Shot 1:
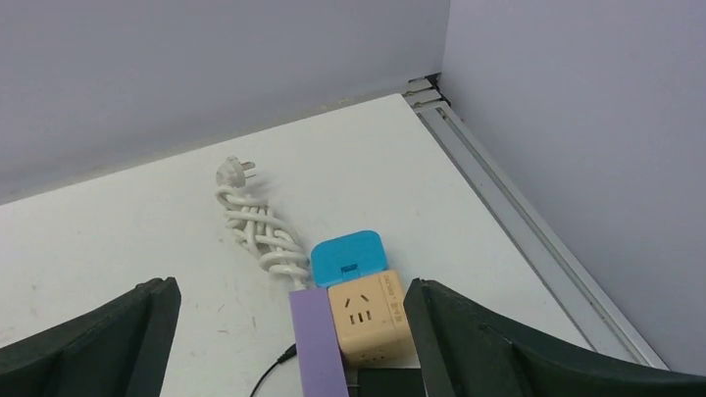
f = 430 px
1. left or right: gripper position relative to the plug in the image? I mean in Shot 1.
right
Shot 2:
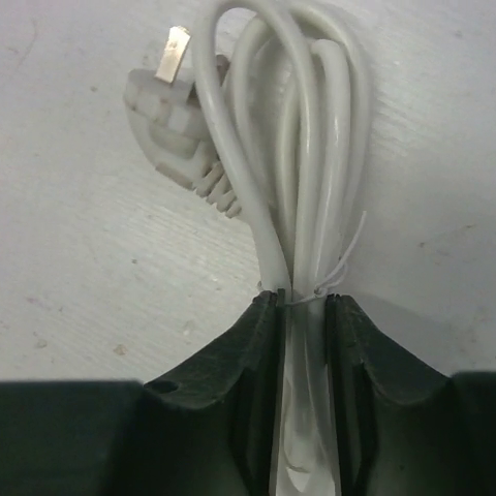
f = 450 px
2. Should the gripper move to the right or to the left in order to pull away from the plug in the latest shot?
right
